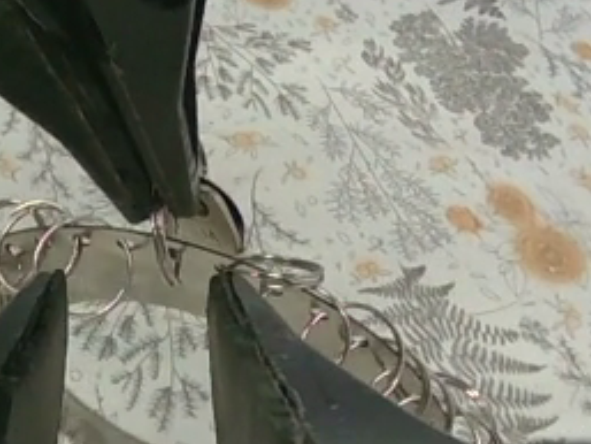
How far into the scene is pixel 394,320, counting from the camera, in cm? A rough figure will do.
approx. 53 cm

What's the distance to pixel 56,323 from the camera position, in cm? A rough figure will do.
approx. 14 cm

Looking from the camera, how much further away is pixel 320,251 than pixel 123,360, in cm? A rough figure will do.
approx. 8 cm

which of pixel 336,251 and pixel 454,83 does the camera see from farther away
pixel 454,83

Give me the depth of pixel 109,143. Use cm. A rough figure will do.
approx. 16 cm

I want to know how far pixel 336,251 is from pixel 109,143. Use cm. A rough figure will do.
approx. 40 cm

